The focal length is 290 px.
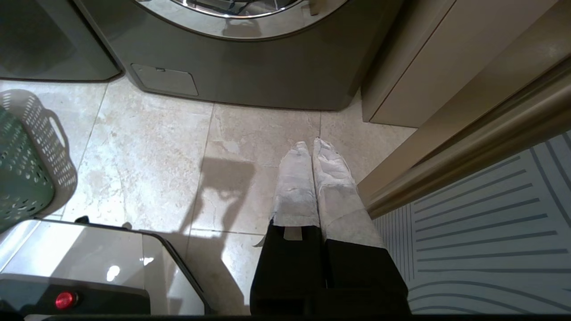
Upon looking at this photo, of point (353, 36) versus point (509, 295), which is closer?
point (509, 295)

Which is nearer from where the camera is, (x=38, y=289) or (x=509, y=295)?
(x=509, y=295)

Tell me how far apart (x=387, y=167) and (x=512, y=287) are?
21.9 cm

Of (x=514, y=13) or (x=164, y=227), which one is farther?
(x=164, y=227)

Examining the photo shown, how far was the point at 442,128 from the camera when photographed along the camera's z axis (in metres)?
0.28

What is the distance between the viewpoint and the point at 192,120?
2.801 ft

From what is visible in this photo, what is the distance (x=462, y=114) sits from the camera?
0.25m

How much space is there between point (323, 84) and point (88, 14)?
21.72 inches

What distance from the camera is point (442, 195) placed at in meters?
0.30

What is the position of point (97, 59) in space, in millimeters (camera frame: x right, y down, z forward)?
(-519, -276, 791)

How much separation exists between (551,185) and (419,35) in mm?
479

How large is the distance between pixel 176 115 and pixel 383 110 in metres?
0.60

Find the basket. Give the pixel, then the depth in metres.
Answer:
(22, 178), 0.619 metres

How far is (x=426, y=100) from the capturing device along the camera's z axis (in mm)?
753

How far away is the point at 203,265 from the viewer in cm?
71.5

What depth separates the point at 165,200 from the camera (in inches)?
30.15

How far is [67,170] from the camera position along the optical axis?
77.3 cm

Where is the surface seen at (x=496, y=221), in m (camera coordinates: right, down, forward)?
(0.166, 0.049, 0.225)
